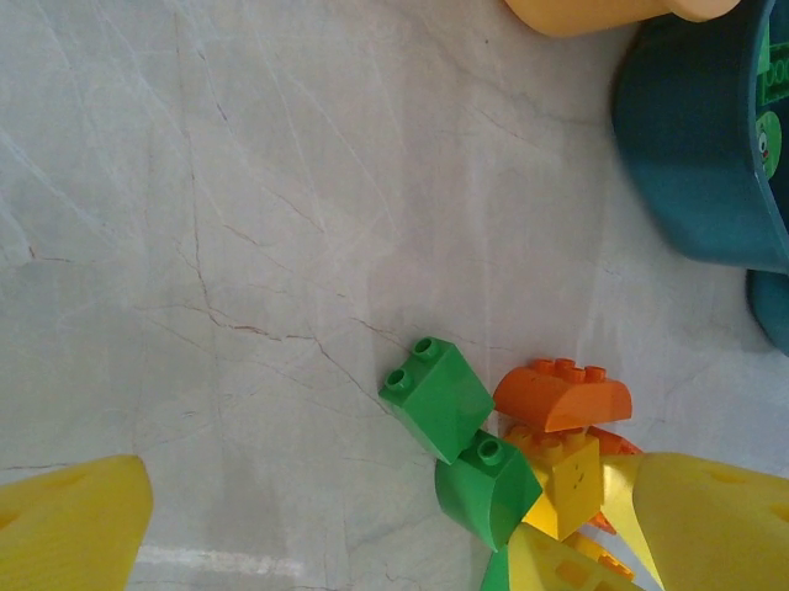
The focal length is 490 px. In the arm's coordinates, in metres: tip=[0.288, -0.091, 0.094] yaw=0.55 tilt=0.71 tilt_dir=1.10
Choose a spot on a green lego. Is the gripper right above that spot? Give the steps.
Green lego: pixel (434, 393)
Where the gripper would land: (248, 387)
Gap right in the picture ≈ 0.063 m
Gap up in the picture ≈ -0.010 m
Picture right, in the arm's axes = (cos(yaw), sin(yaw)) = (cos(0.55), sin(0.55)) = (0.853, 0.523)
Picture up, in the arm's axes = (-sin(yaw), cos(yaw)) = (-0.523, 0.853)
Move = gap right × picture right + gap up × picture up = 0.063 × (0.853, 0.523) + (-0.010) × (-0.523, 0.853) = (0.059, 0.024) m
Goal = tip + move = (0.288, -0.091) + (0.059, 0.024) = (0.347, -0.067) m
Distance to move = √(0.059² + 0.024²) = 0.064 m
Lined up (within 0.02 m)? 0.064 ≥ 0.02, so no
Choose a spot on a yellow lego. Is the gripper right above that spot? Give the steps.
Yellow lego: pixel (565, 456)
Where the gripper would land: (248, 387)
Gap right in the picture ≈ 0.123 m
Gap up in the picture ≈ -0.045 m
Picture right, in the arm's axes = (cos(yaw), sin(yaw)) = (cos(0.55), sin(0.55)) = (0.853, 0.523)
Picture up, in the arm's axes = (-sin(yaw), cos(yaw)) = (-0.523, 0.853)
Move = gap right × picture right + gap up × picture up = 0.123 × (0.853, 0.523) + (-0.045) × (-0.523, 0.853) = (0.128, 0.026) m
Goal = tip + move = (0.288, -0.091) + (0.128, 0.026) = (0.416, -0.065) m
Distance to move = √(0.128² + 0.026²) = 0.131 m
Lined up (within 0.02 m)? 0.131 ≥ 0.02, so no
